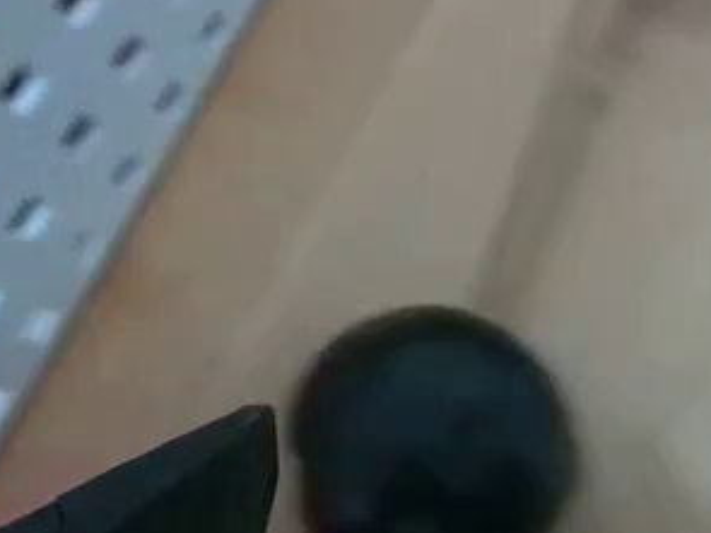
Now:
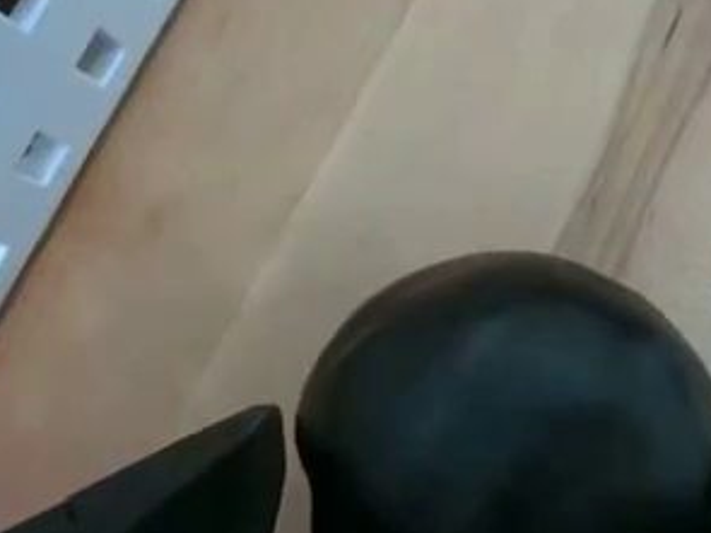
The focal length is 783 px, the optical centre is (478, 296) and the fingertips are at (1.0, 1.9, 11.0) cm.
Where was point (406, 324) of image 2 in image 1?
[347, 361]
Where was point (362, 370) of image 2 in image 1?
[317, 394]
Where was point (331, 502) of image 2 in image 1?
[311, 476]
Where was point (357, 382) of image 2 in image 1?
[315, 402]
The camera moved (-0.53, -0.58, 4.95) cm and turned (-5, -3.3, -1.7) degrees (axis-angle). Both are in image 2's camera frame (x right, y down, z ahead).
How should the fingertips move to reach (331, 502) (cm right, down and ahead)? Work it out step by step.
In image 1: (311, 476)
Lens distortion: small
With the camera's turn undone = (311, 476) rotated by (5, 3.3, 1.7) degrees = (356, 400)
Shift in y = 400 - 502 = -102 px
Pixels from centre = 400 - 296 = 104 px
Depth = (focal length × move down - pixels from centre × move ahead) / shift = (783 × (-0.58) - 104 × 4.95) / (-102) = (-454.14 - 514.8) / (-102) = -968.94 / (-102) = 9.5 cm
Right of the camera = (x - centre x) × depth / focal length = (331 - 478) × 9.5 / 783 = -1.8 cm
Down from the camera = (y - centre y) × depth / focal length = (502 - 296) × 9.5 / 783 = 2.5 cm
From the fingertips = (right, down, depth) - fingertips = (-1.8, 2.5, 9.5) - (1.0, 1.9, 11.0) = (-2.8, 0.6, -1.5) cm
Between the fingers? maybe
